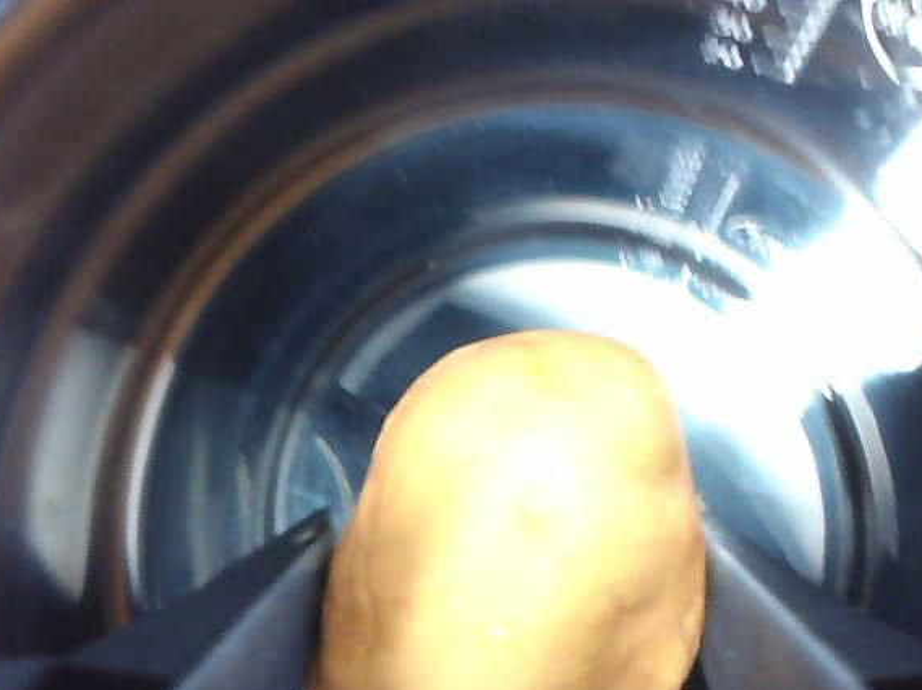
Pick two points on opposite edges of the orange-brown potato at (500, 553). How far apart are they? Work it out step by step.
Real span ≈ 5.6 cm
Endpoints: (332, 553), (705, 553)
Span in pixels = 705 - 332 = 373 px
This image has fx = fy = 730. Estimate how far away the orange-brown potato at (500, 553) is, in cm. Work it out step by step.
Depth = focal length × real span / span in pixels = 730 × 5.6 / 373 = 11.0 cm
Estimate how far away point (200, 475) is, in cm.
15.4
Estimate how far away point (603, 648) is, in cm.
9.6
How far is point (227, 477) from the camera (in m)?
0.157
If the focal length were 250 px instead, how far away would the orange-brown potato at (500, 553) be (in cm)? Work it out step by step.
Depth = focal length × real span / span in pixels = 250 × 5.6 / 373 = 3.8 cm
